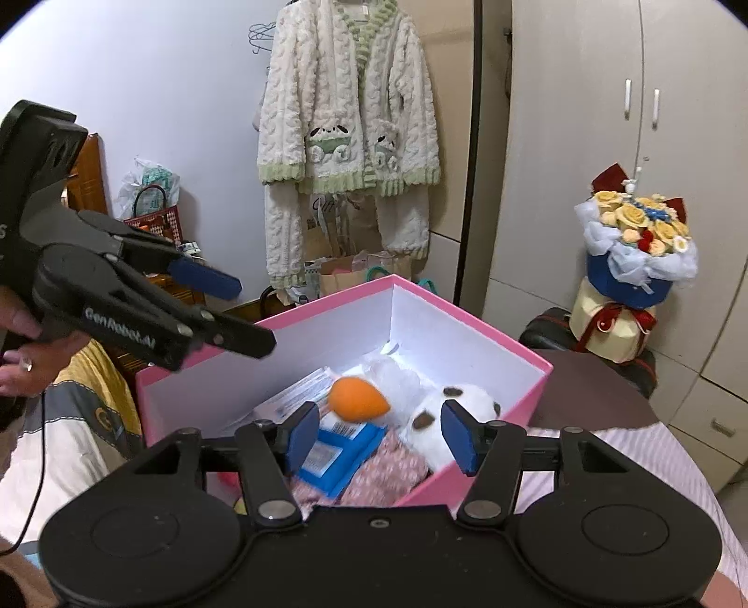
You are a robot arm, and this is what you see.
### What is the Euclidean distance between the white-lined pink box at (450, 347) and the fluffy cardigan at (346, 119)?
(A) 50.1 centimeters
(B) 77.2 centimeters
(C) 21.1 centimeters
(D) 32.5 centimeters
(B)

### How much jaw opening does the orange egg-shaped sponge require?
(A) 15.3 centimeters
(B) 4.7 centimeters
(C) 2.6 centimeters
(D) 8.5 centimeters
(B)

